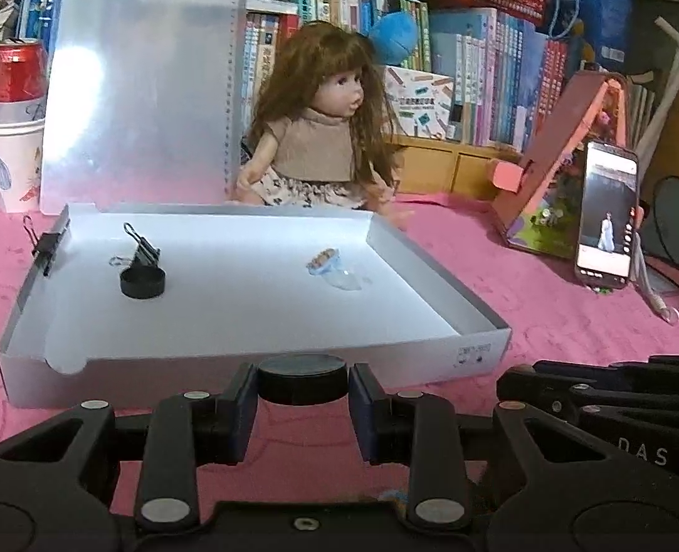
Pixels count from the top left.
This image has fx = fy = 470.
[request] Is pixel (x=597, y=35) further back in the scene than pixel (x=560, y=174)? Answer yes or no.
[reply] Yes.
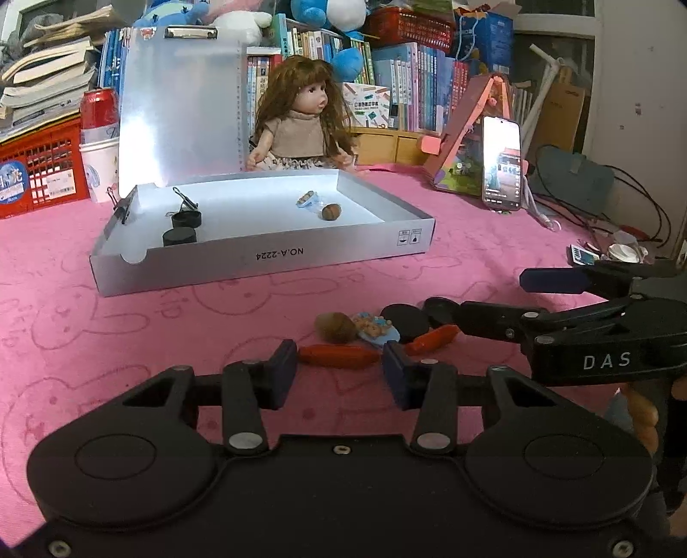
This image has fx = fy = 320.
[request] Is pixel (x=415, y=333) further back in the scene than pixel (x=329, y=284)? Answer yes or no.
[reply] No.
